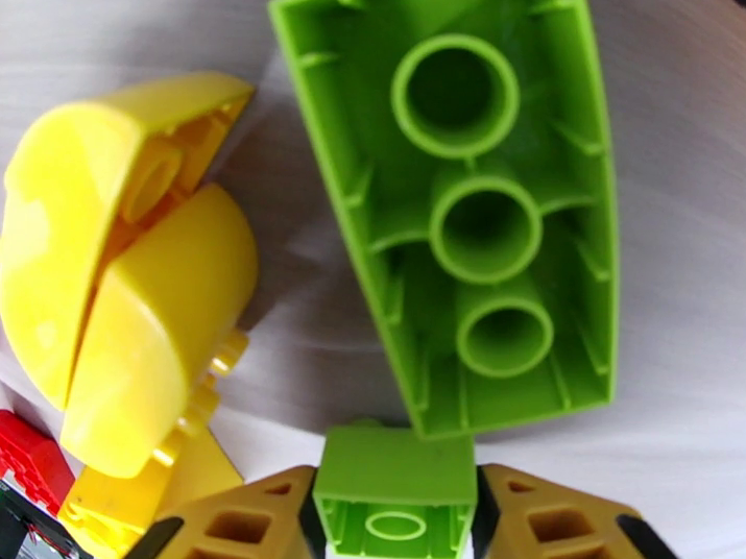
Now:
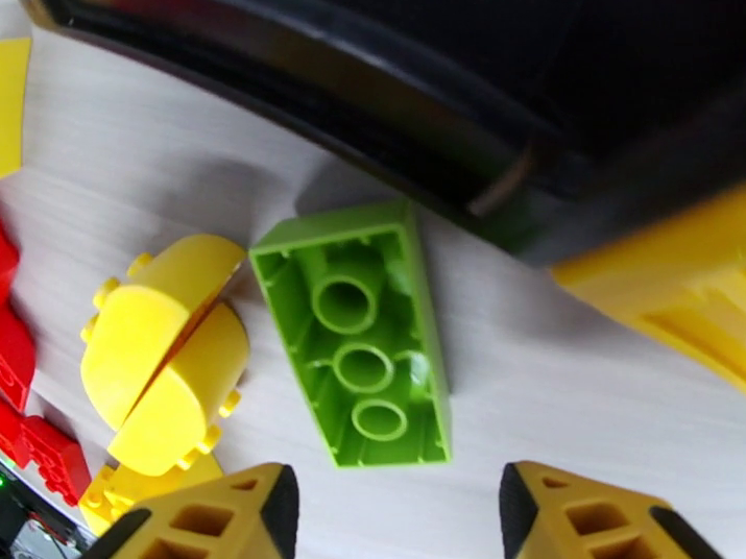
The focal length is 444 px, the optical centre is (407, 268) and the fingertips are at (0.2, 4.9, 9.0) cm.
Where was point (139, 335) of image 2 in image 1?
[65, 212]
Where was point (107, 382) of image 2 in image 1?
[35, 326]
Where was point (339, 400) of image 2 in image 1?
[416, 324]
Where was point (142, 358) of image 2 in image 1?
[73, 266]
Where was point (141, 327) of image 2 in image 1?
[67, 191]
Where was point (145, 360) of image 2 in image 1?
[78, 266]
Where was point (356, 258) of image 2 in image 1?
[472, 7]
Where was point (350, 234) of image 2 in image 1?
out of view
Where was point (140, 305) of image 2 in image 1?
[65, 133]
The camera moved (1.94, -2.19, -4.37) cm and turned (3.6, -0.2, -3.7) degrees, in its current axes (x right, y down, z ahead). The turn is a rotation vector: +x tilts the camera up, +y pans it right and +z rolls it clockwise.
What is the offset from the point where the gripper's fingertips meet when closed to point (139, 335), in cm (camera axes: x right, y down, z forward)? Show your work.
In image 1: (65, 212)
Lens distortion: too large to triangulate
Estimated depth ≈ 8.4 cm
Right of the camera ≈ -6.0 cm
Down from the camera ≈ 1.5 cm
Offset = (right, down, depth) − fingertips = (-6.0, 1.5, 8.4) − (0.2, 4.9, 9.0) = (-6.2, -3.4, -0.6) cm
Would the fingertips close on that exact spot? no
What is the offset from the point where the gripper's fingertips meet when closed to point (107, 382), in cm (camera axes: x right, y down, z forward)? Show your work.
In image 1: (35, 326)
Lens distortion: too large to triangulate
Estimated depth ≈ 9.3 cm
Right of the camera ≈ -8.0 cm
Down from the camera ≈ 3.0 cm
Offset = (right, down, depth) − fingertips = (-8.0, 3.0, 9.3) − (0.2, 4.9, 9.0) = (-8.2, -1.9, 0.3) cm
Would the fingertips close on that exact spot? no
